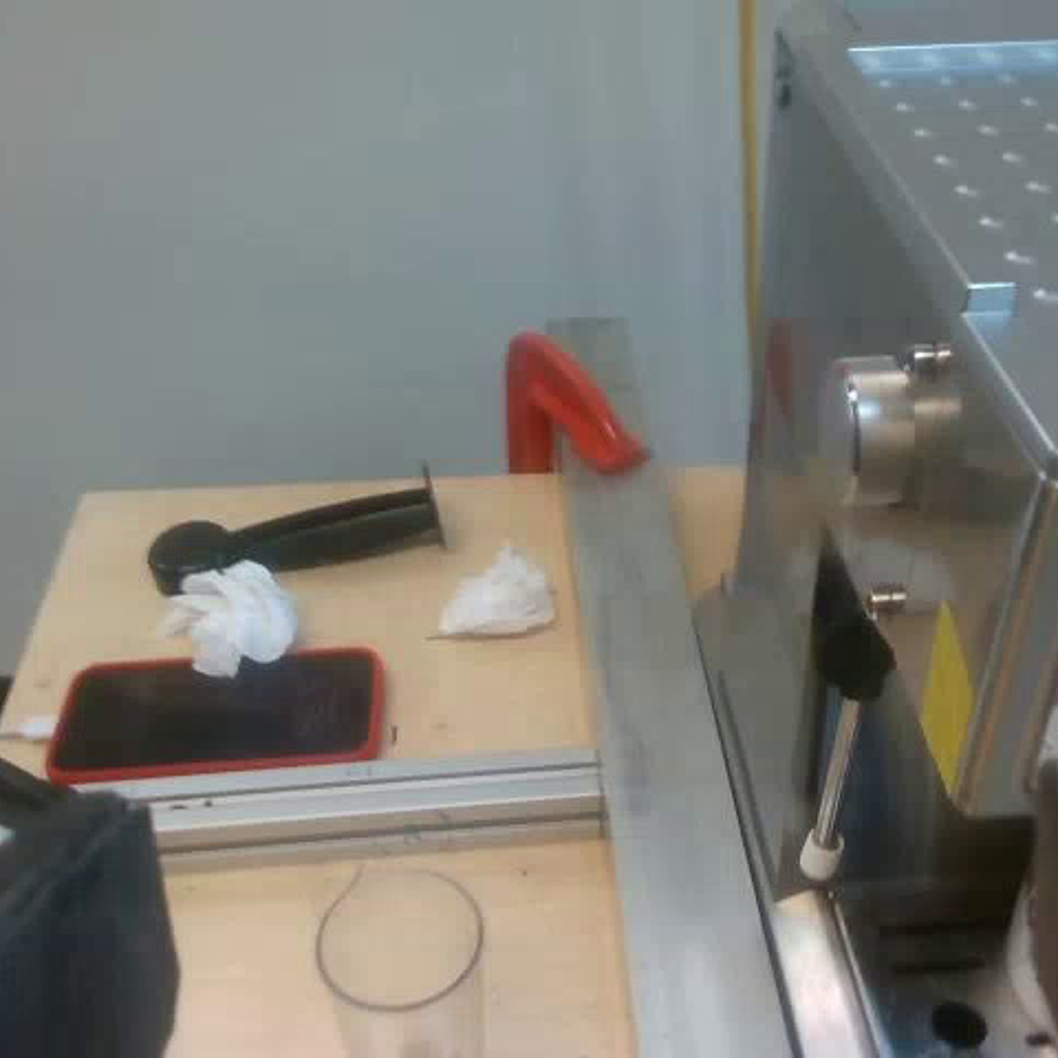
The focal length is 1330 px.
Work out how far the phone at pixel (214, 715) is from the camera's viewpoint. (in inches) ~24.6 inches
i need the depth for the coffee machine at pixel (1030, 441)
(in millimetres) ~251 millimetres
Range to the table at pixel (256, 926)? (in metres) ~0.552 metres
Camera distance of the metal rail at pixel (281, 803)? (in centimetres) ~56.8 centimetres
